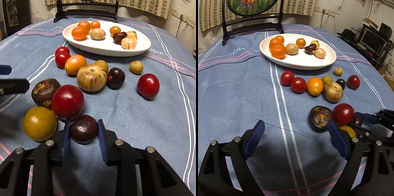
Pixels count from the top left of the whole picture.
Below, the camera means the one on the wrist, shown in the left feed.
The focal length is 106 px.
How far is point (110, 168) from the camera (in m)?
0.092
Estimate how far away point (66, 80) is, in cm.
17.6
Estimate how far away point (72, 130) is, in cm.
10.6
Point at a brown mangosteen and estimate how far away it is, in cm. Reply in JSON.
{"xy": [45, 93], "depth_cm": 13.2}
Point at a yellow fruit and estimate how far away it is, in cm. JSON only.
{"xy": [39, 123], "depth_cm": 9.5}
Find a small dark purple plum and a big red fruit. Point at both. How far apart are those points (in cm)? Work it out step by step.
Small dark purple plum: pixel (84, 129), depth ≈ 10.3 cm
Big red fruit: pixel (67, 102), depth ≈ 10.9 cm
Offset across the image ≈ 3.2 cm
Depth offset = 10.9 − 10.3 = 0.6 cm
Straight-line distance = √(offset across the image² + depth offset²) = √(3.2² + 0.6²) = 3.3 cm
